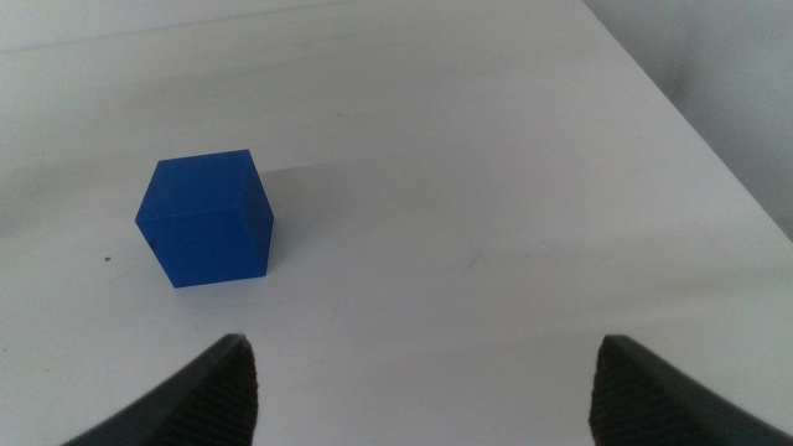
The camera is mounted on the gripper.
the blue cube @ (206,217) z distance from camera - 10.8 in
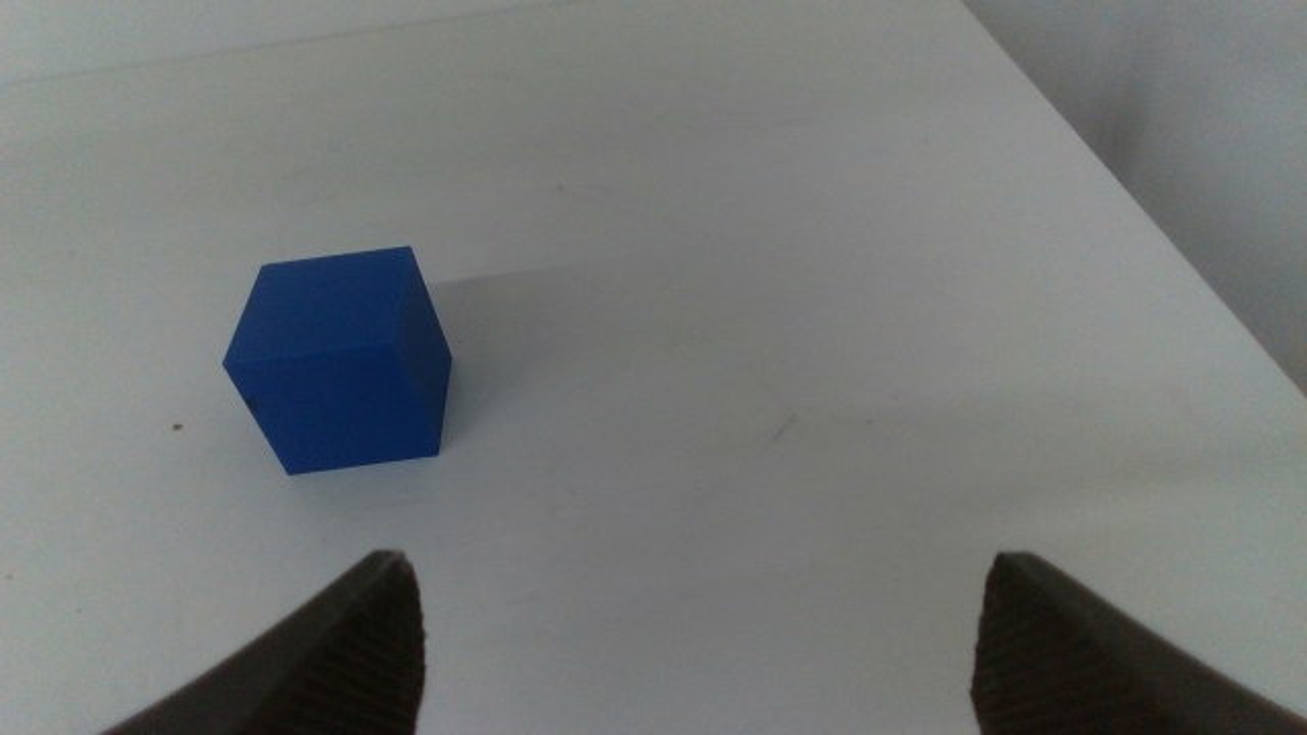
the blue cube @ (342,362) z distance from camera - 10.9 in
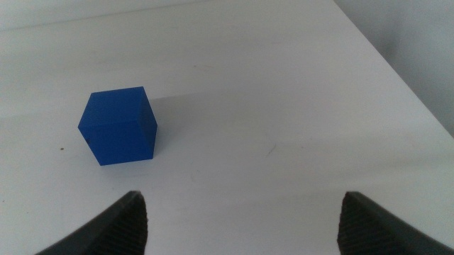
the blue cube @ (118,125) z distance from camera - 10.8 in
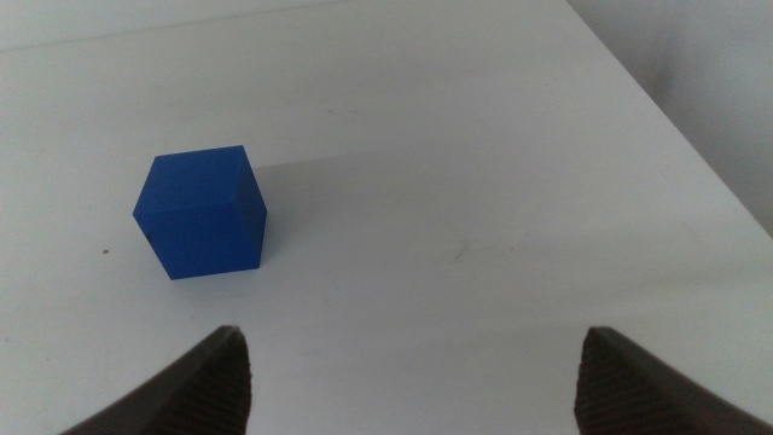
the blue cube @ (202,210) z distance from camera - 10.9 in
